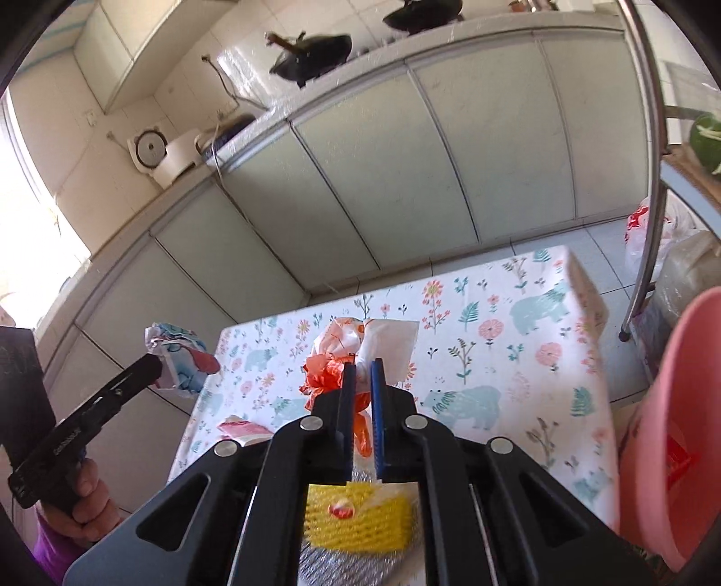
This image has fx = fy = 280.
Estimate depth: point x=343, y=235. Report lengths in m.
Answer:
1.004 m
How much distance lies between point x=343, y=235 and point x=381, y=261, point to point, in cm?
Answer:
18.0 cm
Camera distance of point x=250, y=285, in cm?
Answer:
97.3 cm
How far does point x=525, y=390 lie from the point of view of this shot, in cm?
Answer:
17.9 cm
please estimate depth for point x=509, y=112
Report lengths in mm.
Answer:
571 mm
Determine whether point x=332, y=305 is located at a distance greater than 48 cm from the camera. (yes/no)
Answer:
no
